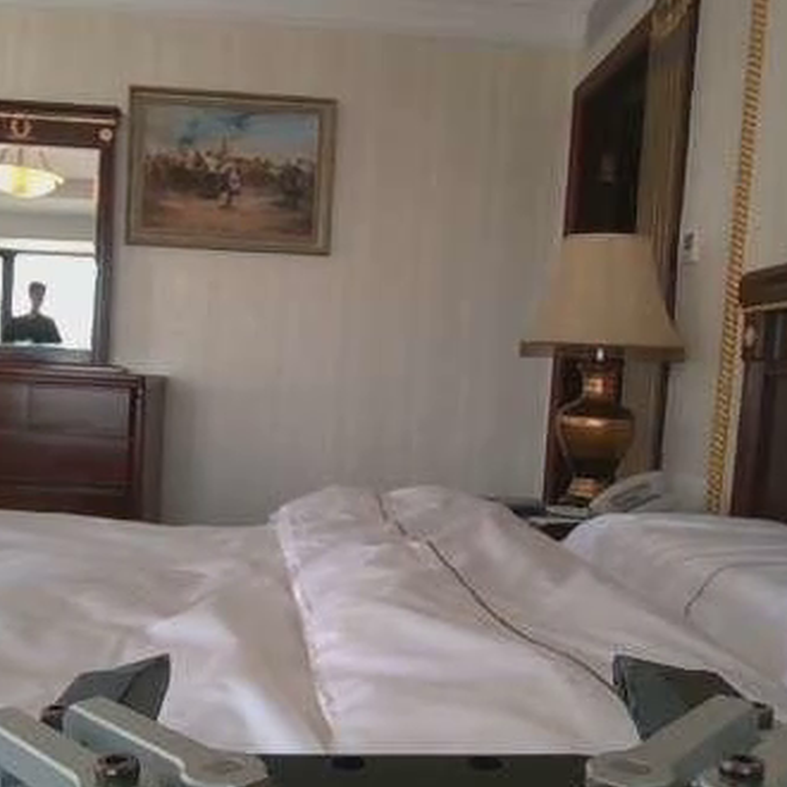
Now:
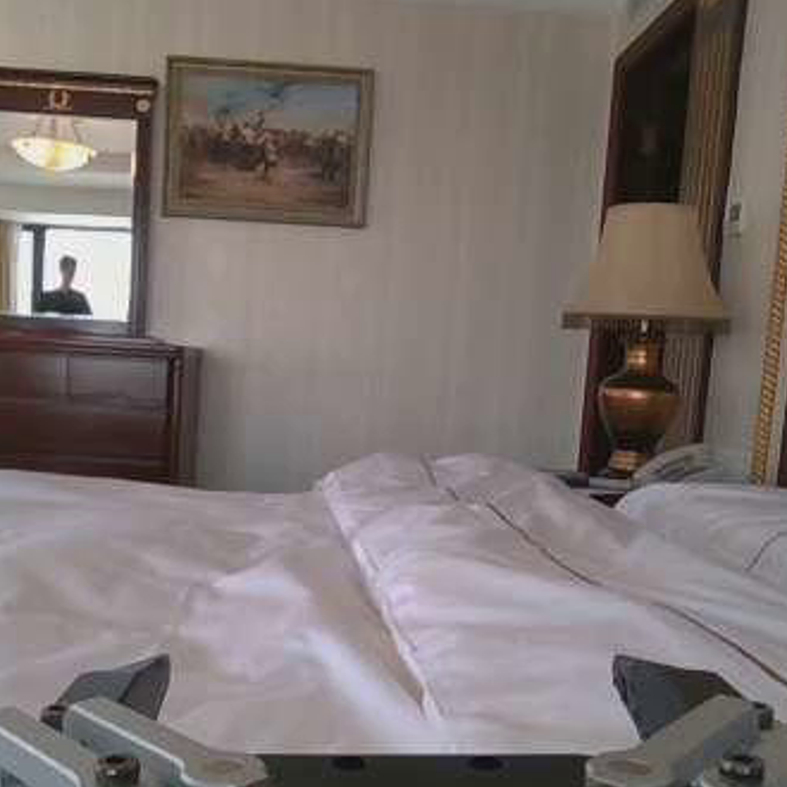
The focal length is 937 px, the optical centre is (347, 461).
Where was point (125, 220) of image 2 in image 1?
[92, 247]
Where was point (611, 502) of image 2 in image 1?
[561, 534]
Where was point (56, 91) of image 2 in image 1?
[18, 121]
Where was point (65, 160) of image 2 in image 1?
[32, 187]
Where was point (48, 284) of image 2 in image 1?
[18, 310]
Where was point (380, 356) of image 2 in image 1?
[345, 383]
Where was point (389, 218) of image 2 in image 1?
[353, 245]
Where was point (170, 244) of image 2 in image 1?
[134, 272]
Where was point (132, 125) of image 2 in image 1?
[95, 154]
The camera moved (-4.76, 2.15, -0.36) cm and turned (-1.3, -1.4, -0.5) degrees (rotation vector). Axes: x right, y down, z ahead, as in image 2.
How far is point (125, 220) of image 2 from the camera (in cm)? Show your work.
In image 1: (92, 247)
Lens distortion: small
Corrected for the turn = (92, 247) rotated by (1.3, 1.4, 0.5) degrees = (117, 224)
Shift in x = 117 − 125 = -8 px, too small to triangulate
Depth ≈ 356.2 cm
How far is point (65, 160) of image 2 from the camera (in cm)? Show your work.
In image 1: (32, 187)
Lens distortion: small
Corrected for the turn = (32, 187) rotated by (1.3, 1.4, 0.5) degrees = (58, 163)
Shift in x = 58 − 65 = -7 px, too small to triangulate
Depth ≈ 352.6 cm
